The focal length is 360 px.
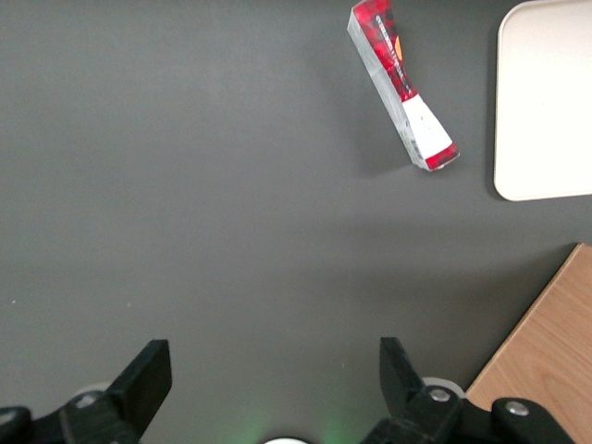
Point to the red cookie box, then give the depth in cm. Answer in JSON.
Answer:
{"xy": [402, 85], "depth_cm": 40.8}

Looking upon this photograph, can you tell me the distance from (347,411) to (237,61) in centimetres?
62.0

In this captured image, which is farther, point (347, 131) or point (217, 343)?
point (217, 343)

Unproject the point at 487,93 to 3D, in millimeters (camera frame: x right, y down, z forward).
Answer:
(267, -189, 506)

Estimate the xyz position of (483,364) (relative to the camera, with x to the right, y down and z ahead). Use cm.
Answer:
(31.9, 23.9, 61.6)

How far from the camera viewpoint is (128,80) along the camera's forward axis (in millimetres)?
530

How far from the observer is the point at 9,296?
636 millimetres

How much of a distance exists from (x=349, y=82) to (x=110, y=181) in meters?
0.40

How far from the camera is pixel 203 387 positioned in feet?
2.17

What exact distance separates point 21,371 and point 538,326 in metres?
0.91

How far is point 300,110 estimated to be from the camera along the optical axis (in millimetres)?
527

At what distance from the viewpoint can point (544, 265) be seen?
0.57 metres

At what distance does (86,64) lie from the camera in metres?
0.53

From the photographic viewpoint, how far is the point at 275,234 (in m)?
0.58

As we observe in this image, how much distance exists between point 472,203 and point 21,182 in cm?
71.8

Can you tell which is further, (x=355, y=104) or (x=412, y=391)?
(x=355, y=104)

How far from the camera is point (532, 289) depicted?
576 mm

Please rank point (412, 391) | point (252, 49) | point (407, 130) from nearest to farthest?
point (412, 391), point (407, 130), point (252, 49)
